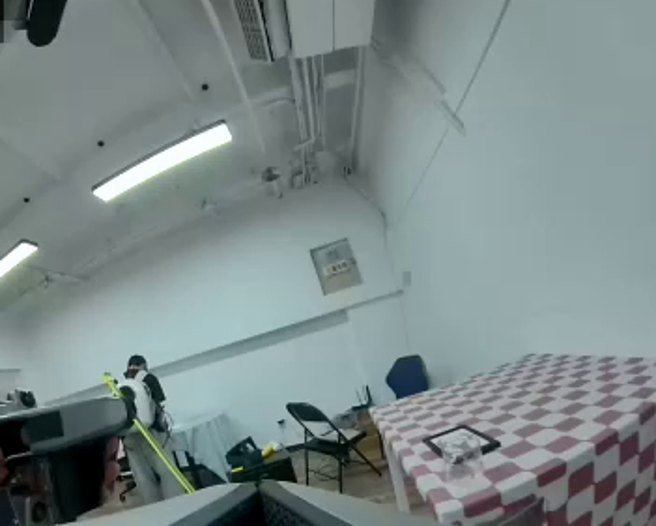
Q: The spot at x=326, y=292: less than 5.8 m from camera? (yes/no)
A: Yes.
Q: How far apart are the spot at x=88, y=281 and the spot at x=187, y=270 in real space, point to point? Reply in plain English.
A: I'd say 1.64 m.
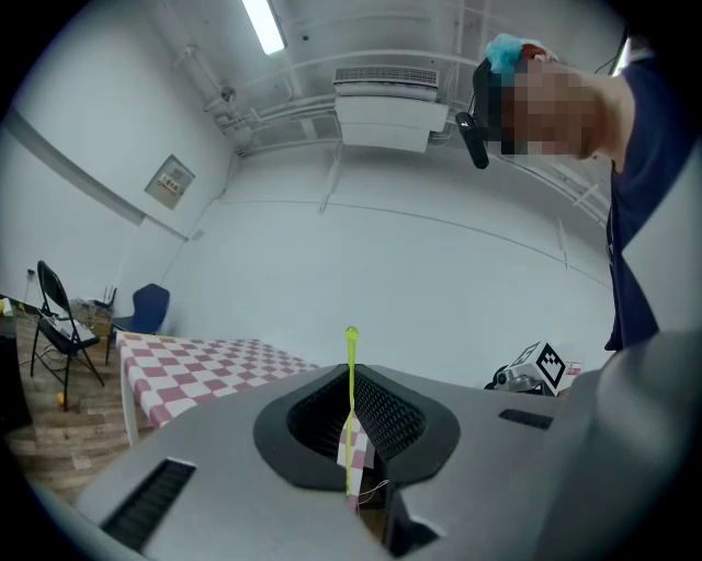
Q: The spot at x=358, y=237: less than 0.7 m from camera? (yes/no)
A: No.
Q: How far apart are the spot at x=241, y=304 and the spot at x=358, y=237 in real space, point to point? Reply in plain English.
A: I'd say 1.20 m.
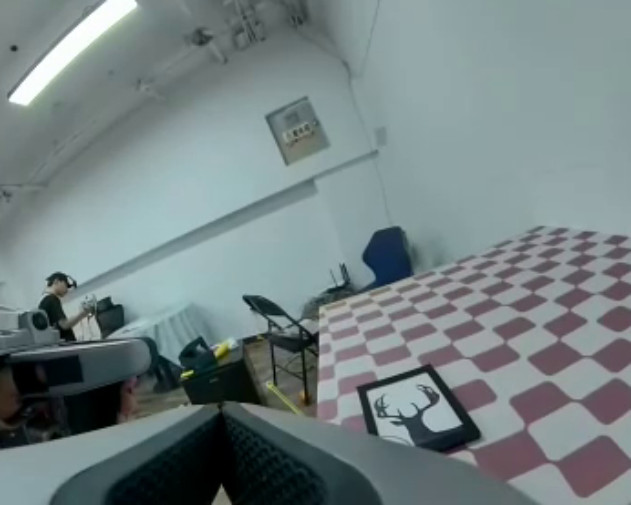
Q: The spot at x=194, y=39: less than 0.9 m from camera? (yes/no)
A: No.
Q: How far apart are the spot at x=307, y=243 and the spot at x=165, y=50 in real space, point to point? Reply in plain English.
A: I'd say 2.44 m.
